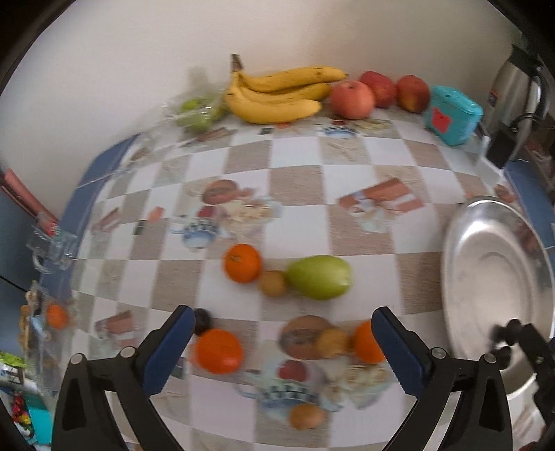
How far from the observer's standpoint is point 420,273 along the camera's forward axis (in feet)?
0.582

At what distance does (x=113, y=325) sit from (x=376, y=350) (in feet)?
0.987

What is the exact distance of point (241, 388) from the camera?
0.157 metres

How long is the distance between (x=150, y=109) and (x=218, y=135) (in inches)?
11.23

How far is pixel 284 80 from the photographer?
29.2 cm

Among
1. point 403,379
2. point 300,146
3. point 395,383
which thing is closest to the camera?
point 403,379

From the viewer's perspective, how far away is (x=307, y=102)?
11.21 inches

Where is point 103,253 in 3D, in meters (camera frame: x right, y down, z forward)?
(-0.290, 0.015, 0.259)

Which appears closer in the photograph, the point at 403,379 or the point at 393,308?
the point at 403,379

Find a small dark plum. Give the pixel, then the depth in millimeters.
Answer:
(202, 321), 172 millimeters

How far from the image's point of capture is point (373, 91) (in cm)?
27.9

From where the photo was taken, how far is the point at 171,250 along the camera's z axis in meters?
0.236

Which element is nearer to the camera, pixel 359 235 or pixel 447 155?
pixel 359 235

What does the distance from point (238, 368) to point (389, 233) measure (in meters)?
0.197

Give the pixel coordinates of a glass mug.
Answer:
(52, 250)

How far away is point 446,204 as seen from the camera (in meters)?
0.202

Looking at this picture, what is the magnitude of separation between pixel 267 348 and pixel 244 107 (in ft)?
1.141

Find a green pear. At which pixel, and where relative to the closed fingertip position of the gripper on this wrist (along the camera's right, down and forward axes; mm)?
(319, 282), offset (30, -6, 30)

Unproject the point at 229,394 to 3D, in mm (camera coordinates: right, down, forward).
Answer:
(-46, 136, 155)

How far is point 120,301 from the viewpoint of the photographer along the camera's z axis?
8.46 inches

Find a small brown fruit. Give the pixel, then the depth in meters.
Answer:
(331, 342), 0.149 meters
